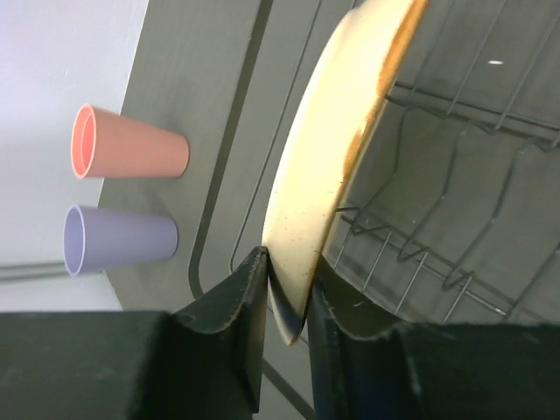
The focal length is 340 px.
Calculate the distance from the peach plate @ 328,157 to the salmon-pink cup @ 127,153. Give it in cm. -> 37.2 cm
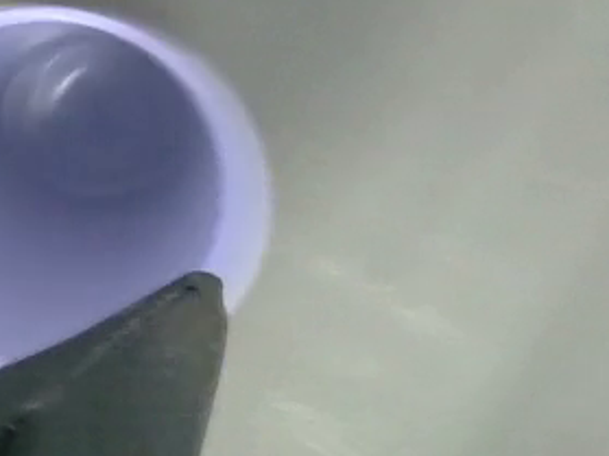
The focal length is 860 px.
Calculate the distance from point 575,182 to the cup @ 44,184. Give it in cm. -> 20.8 cm
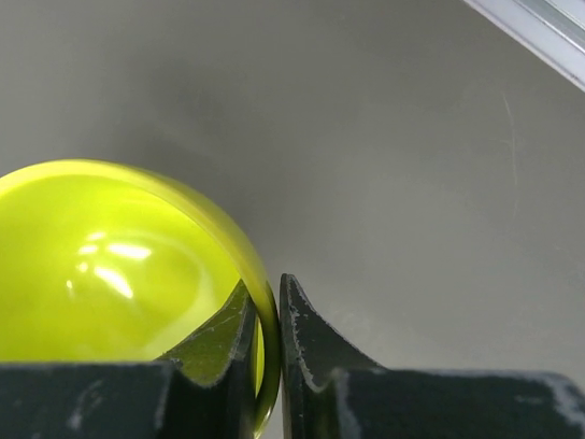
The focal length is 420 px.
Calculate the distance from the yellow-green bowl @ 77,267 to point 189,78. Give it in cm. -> 10.1 cm
